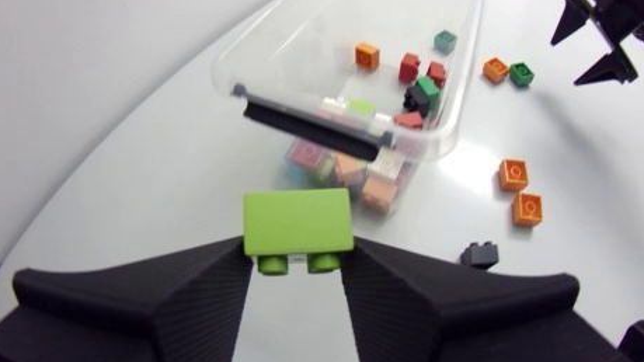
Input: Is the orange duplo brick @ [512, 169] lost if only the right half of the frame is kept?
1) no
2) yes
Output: 1)
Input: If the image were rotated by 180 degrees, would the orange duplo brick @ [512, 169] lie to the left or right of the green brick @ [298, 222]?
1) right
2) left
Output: 2)
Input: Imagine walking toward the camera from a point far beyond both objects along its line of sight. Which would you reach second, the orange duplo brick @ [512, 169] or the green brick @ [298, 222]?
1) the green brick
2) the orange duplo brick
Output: 1)
